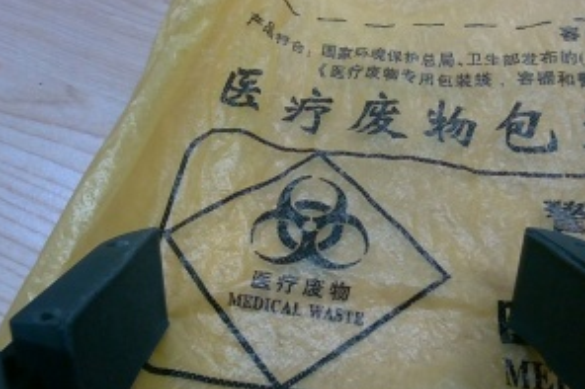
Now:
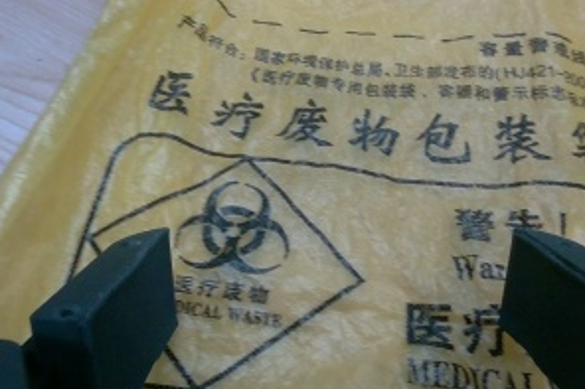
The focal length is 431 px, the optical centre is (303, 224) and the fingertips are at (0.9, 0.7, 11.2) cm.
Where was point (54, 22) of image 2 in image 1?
[51, 45]
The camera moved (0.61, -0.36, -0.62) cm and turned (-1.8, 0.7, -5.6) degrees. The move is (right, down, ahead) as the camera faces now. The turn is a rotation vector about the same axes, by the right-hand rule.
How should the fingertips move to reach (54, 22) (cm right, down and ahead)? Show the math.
Match in image 1: (51, 45)
Lens distortion: small
Without the rotation = (51, 45) rotated by (1.8, -0.7, 5.6) degrees = (60, 3)
Shift in y = 3 - 22 = -19 px
Pixels from centre = 3 - 224 = -221 px
Depth = (focal length · move down - pixels from centre · move ahead) / shift = (431 · (-0.36) - (-221) · (-0.62)) / (-19) = (-155.16 - 137.02) / (-19) = -292.18 / (-19) = 15.4 cm
Right of the camera = (x - centre x) · depth / focal length = (54 - 303) · 15.4 / 431 = -8.9 cm
Down from the camera = (y - centre y) · depth / focal length = (22 - 224) · 15.4 / 431 = -7.2 cm
From the fingertips = (right, down, depth) - fingertips = (-8.9, -7.2, 15.4) - (0.9, 0.7, 11.2) = (-9.8, -7.9, 4.2) cm
Between the fingers? no
